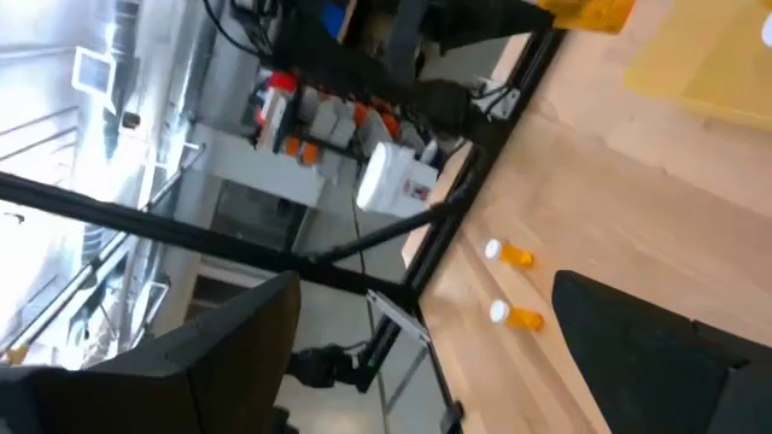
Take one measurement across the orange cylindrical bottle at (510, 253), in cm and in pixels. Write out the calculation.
Real size ≈ 6.7 cm
Endpoints: (486, 246), (533, 260)
Size in the image = sqrt((533 - 486)^2 + (260 - 246)^2) = 49 px
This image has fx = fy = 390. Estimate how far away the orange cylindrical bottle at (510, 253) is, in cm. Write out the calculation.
Depth = focal length * real size / size in the image = 390 * 6.7 / 49 = 53.3 cm
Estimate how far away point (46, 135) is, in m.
3.281
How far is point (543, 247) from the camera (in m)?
0.511
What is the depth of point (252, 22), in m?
0.463
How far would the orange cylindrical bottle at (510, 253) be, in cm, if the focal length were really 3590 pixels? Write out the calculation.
Depth = focal length * real size / size in the image = 3590 * 6.7 / 49 = 490.9 cm
